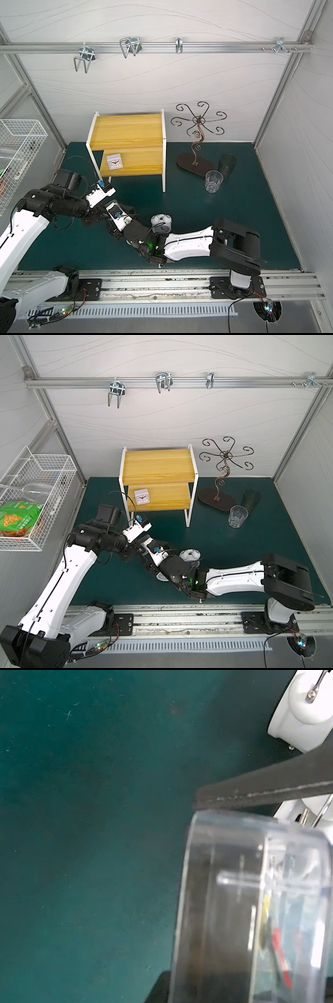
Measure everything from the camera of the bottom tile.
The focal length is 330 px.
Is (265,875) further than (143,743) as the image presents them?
No

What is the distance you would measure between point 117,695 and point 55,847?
0.137m

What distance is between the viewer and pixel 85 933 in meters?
0.301

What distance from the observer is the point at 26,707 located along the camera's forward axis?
1.028ft

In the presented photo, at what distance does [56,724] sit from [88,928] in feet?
0.546

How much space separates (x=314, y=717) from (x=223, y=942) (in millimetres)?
199

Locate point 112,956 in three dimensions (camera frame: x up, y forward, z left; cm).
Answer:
(-9.1, 29.9, 4.1)

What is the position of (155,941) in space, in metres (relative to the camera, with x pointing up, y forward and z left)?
(-0.081, 0.298, 0.006)

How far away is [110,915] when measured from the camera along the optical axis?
30.1 centimetres

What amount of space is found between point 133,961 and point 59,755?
176 mm

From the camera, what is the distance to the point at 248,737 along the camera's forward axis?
0.990ft

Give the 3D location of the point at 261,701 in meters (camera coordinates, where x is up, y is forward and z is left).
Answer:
(0.124, 0.303, -0.093)

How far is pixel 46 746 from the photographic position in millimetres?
311

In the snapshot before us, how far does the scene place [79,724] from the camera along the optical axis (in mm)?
311

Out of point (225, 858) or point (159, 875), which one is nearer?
point (225, 858)

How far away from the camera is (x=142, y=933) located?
0.299 meters

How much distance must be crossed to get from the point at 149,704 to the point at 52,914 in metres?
0.188

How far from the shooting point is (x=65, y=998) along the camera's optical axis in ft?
0.983

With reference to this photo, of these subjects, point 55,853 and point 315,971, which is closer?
point 315,971

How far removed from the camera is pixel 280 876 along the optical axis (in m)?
0.066
